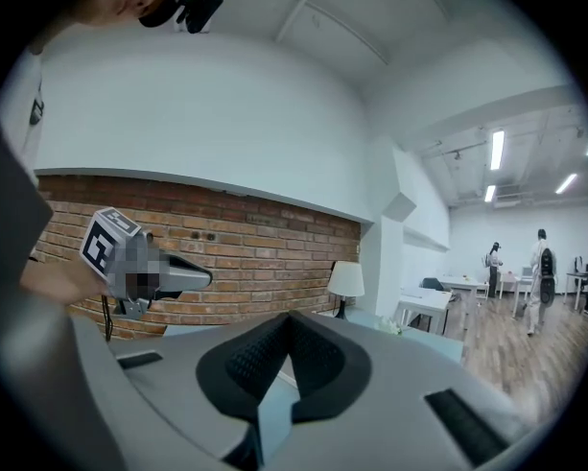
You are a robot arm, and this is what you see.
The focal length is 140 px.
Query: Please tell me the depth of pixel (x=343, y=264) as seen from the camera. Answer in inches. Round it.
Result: 29 in
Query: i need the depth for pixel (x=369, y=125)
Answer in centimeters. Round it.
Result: 102 cm
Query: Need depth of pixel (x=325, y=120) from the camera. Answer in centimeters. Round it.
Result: 81 cm
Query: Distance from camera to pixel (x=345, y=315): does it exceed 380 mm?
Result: yes
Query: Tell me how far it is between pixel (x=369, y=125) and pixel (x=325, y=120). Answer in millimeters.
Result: 559 mm
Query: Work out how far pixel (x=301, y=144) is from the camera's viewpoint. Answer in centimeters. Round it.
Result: 70 cm
